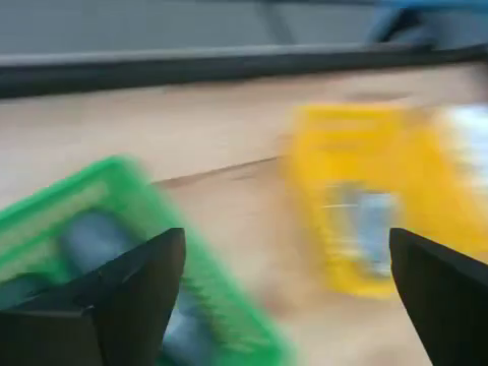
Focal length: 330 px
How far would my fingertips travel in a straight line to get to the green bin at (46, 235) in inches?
about 6 in
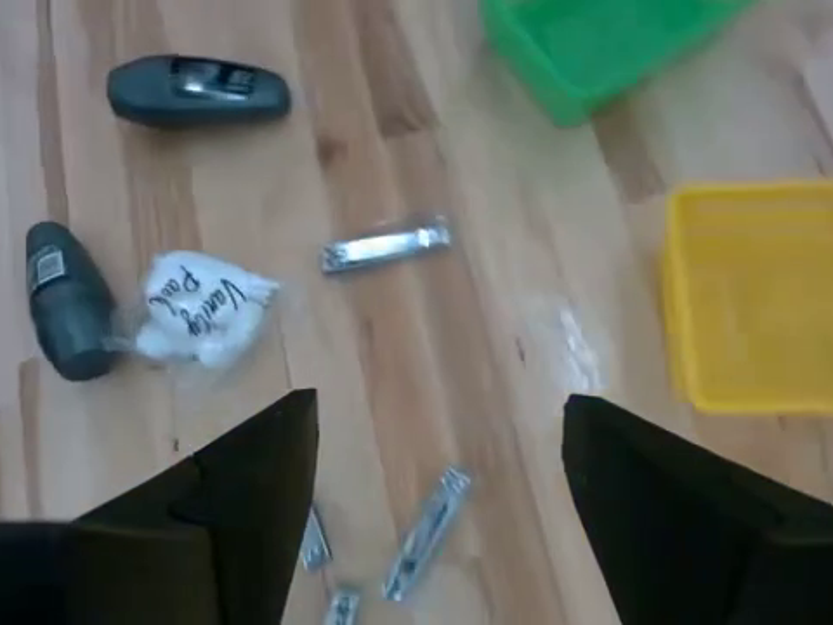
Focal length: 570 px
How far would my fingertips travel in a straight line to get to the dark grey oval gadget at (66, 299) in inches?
about 12 in
